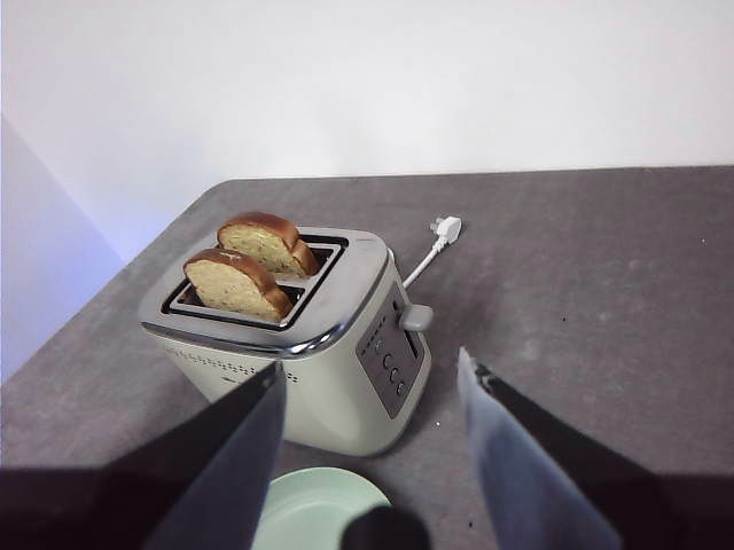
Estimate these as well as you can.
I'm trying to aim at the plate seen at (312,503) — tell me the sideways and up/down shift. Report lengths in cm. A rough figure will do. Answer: left 6 cm, then down 31 cm
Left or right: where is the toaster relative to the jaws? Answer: left
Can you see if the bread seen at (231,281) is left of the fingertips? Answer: yes
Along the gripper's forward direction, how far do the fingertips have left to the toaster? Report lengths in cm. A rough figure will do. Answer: 26 cm
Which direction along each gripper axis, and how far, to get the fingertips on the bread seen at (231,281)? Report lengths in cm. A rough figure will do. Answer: left 13 cm, then down 10 cm, then forward 32 cm
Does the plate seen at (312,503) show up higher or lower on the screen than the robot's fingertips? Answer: lower
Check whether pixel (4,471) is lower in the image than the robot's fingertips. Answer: yes
